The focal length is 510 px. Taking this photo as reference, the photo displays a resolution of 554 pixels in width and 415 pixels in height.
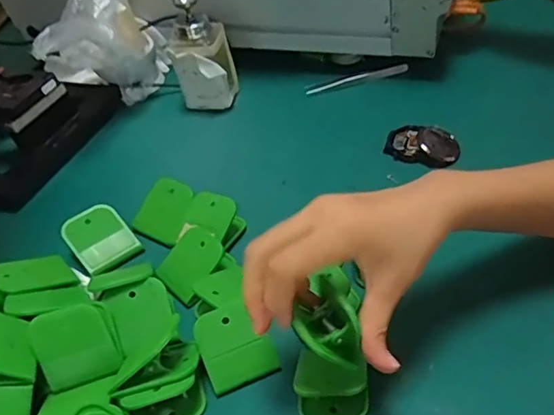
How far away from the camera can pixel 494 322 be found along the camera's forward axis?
36.1 cm

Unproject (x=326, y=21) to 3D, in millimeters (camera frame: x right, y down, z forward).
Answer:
(60, -207, 596)

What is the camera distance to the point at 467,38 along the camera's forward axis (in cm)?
64.6

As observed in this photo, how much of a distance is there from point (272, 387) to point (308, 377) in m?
0.046

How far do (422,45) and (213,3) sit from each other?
0.252m

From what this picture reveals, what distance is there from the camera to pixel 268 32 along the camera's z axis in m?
0.636

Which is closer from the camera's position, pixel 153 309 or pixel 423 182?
pixel 423 182

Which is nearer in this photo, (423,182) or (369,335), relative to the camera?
(369,335)

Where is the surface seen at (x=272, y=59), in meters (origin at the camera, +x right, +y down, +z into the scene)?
(0.000, -0.177, 0.653)

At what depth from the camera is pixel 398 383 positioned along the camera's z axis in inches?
13.22

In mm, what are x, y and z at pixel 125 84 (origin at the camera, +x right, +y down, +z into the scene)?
(-171, -142, 659)

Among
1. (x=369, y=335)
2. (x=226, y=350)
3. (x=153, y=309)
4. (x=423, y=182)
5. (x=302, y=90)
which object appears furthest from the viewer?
(x=302, y=90)

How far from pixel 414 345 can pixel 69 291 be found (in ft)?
0.909

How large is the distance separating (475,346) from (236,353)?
17.3 centimetres

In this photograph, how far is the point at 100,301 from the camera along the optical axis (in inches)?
15.74

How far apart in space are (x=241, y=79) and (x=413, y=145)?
9.60 inches

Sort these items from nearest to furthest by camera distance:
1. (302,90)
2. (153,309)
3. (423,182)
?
(423,182) < (153,309) < (302,90)

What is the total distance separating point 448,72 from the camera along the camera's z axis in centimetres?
59.6

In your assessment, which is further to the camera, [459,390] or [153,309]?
[153,309]

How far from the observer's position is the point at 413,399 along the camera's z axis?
32.4 centimetres

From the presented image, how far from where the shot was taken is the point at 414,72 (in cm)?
61.9

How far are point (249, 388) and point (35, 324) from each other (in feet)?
0.484

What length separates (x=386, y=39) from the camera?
1.908 ft
